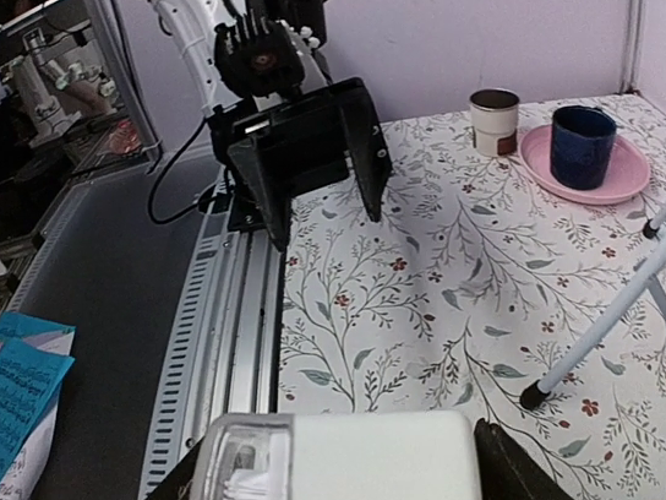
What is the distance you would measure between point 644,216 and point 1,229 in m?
3.458

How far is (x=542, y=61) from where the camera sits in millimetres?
700

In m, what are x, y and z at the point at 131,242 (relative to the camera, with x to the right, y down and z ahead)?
(-0.319, -0.011, 0.610)

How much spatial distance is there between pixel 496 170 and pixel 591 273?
21.9 cm

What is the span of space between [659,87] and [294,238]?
0.767 meters

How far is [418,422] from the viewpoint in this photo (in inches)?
2.84

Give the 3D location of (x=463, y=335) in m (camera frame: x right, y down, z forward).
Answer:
(0.124, 0.082, 0.382)

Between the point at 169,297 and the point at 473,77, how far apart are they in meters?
0.663

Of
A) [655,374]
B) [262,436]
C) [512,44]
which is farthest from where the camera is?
[512,44]

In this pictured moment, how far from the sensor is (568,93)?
74.5cm

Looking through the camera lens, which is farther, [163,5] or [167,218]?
[167,218]

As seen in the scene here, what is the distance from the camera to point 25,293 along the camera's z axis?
1.899 feet

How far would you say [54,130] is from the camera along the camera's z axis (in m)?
1.095

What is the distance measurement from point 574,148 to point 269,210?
1.312 ft

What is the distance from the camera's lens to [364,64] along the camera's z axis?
0.719 meters

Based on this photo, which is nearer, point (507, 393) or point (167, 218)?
point (507, 393)

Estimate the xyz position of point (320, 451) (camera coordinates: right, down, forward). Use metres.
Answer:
(-0.002, 0.036, 0.068)

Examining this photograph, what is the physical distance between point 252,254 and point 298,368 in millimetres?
185

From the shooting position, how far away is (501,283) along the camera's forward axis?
41.6 cm

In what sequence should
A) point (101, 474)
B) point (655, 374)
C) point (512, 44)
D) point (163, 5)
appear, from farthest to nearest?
1. point (512, 44)
2. point (163, 5)
3. point (101, 474)
4. point (655, 374)

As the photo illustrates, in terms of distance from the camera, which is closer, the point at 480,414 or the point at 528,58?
the point at 480,414

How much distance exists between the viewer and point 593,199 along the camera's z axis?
449mm

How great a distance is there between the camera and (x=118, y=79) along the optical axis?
67.7 cm
